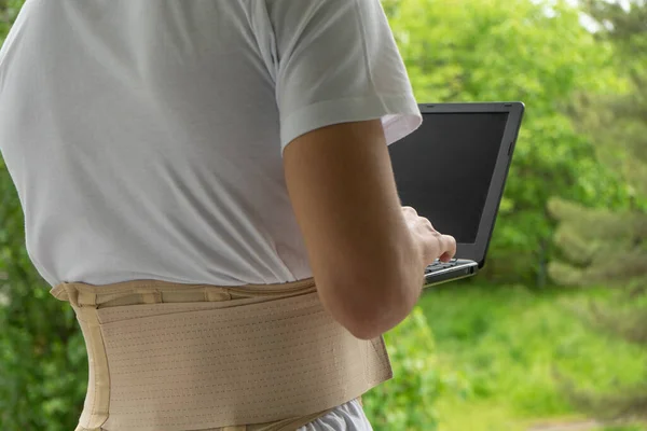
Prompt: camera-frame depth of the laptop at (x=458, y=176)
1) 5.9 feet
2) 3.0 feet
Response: 1)

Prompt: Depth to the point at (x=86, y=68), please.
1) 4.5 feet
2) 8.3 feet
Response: 1)

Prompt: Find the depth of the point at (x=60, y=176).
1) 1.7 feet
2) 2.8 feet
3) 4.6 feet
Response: 3)

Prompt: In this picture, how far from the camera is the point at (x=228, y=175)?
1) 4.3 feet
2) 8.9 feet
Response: 1)

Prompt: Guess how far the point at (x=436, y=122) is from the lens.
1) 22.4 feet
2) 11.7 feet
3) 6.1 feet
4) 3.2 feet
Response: 3)

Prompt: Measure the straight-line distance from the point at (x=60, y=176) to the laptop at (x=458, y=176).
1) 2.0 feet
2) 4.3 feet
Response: 1)

